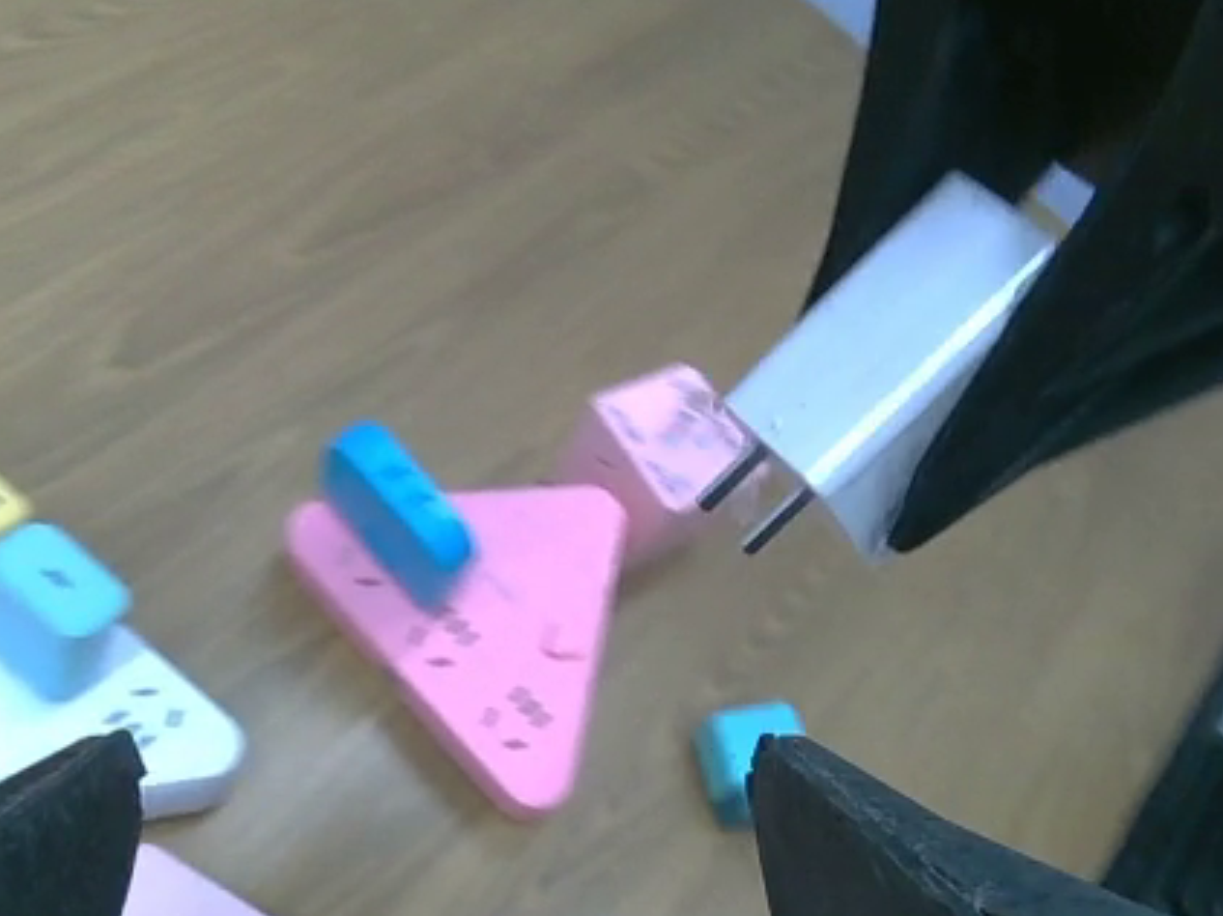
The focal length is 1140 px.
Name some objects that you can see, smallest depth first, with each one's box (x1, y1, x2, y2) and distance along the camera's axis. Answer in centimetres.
blue block: [322, 423, 475, 612], 38.6 cm
pink triangular block: [287, 487, 626, 817], 43.2 cm
blue block: [696, 701, 803, 829], 46.1 cm
pink cube: [556, 365, 751, 565], 46.8 cm

